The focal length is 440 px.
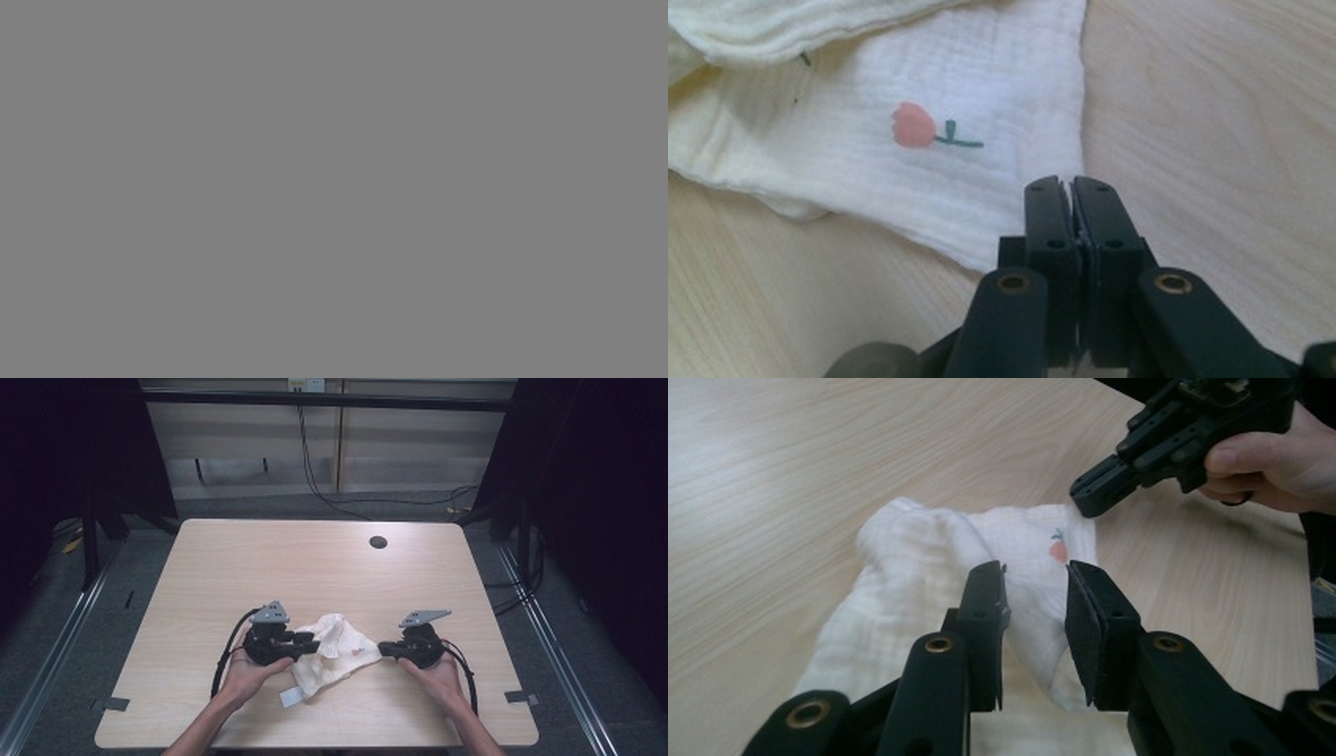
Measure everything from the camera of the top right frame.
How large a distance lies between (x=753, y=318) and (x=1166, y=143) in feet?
0.439

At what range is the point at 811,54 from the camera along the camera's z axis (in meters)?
0.146

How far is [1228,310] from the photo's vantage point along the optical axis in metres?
0.060

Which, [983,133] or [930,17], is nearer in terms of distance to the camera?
[983,133]

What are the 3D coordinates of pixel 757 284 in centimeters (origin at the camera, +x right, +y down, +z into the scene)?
(-7.5, 3.0, 13.9)

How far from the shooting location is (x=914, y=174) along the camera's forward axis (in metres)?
0.117

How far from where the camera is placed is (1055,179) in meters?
0.094

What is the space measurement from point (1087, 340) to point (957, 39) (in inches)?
4.19

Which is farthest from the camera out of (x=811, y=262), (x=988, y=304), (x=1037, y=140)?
(x=811, y=262)

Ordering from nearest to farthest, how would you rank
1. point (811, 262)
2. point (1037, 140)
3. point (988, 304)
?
point (988, 304), point (1037, 140), point (811, 262)

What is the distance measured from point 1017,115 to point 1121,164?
36 mm

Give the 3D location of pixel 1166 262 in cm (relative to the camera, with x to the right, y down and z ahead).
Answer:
(4.4, 1.9, 11.3)

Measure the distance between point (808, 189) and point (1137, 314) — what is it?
99 millimetres

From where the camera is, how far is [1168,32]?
14.9cm

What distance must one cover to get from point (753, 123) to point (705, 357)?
71 mm

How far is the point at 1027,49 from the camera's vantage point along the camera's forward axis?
0.458 ft

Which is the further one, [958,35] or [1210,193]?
[958,35]

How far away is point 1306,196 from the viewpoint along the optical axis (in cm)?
11.3

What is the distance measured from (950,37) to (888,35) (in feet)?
0.066

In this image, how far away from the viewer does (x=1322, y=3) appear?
0.460ft

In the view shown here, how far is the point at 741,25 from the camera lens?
0.405 ft

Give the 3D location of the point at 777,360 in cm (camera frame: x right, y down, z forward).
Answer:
(-6.2, 4.8, 12.6)
